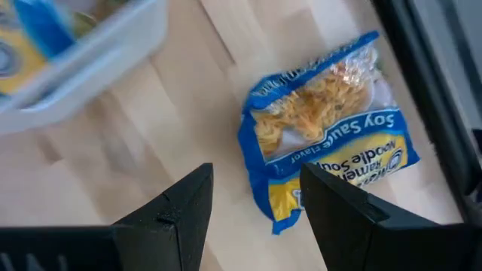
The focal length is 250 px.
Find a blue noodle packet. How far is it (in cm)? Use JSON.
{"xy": [327, 150], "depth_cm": 17.8}
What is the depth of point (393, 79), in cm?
21.4
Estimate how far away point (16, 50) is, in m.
0.134
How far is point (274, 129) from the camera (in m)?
0.171
